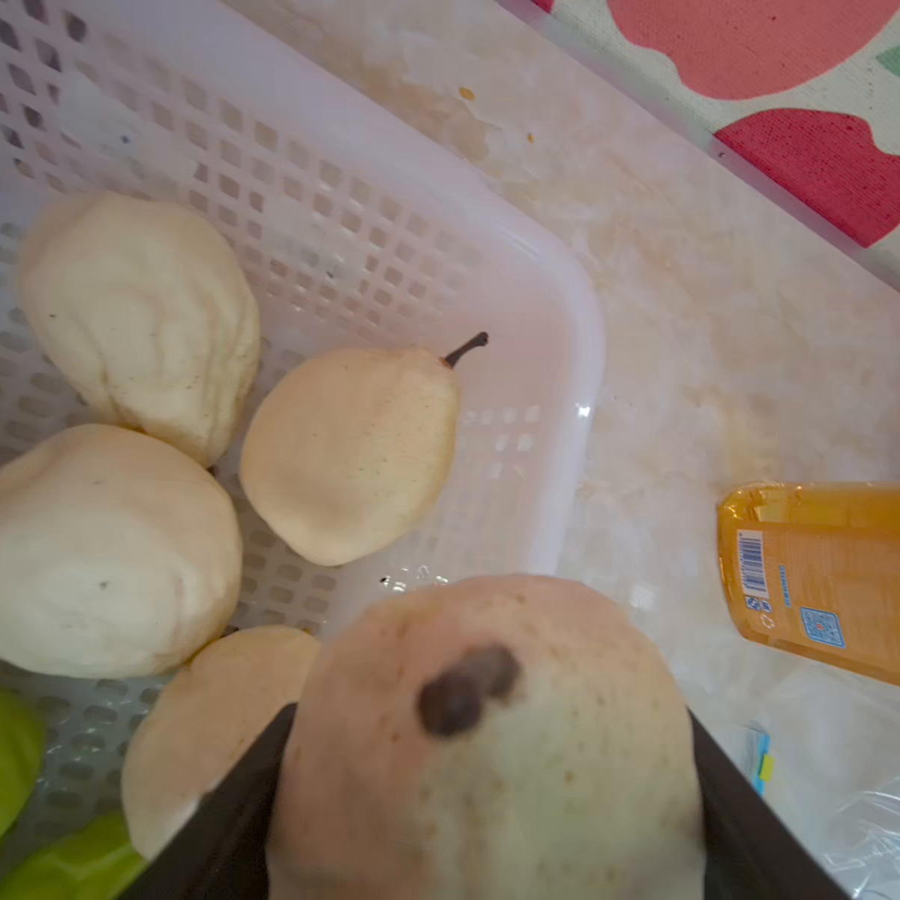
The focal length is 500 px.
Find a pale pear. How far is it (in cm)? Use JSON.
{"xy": [488, 748], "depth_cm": 6.3}
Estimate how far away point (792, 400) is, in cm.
36.9
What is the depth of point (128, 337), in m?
0.152
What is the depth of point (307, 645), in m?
0.181
